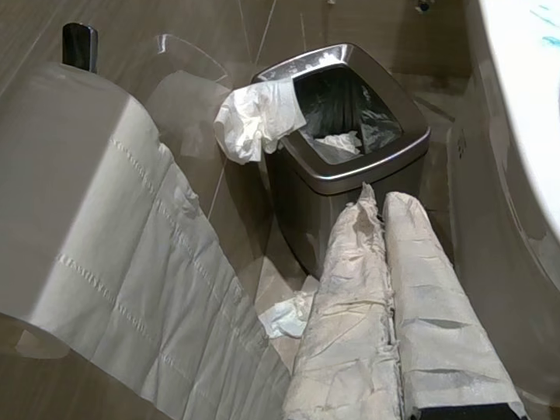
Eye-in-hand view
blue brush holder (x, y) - no blue brush holder visible
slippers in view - no
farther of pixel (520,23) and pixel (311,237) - pixel (311,237)
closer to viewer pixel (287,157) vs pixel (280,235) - pixel (287,157)
